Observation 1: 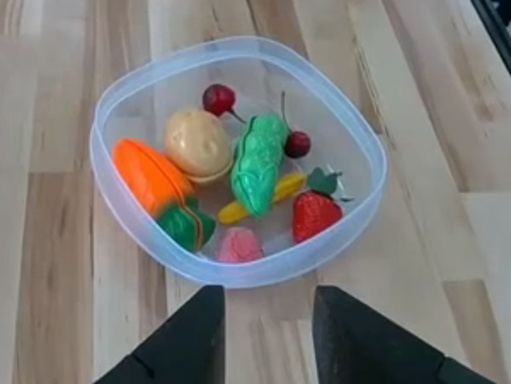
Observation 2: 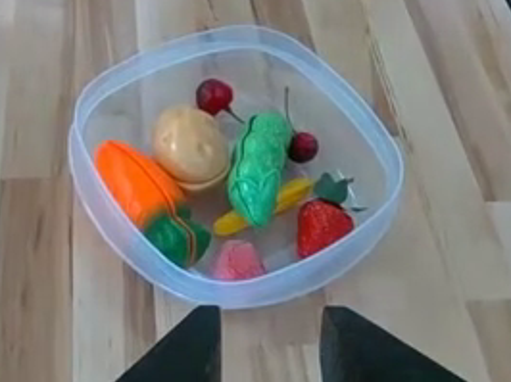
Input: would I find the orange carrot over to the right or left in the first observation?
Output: Left
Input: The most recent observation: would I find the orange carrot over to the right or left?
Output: Left
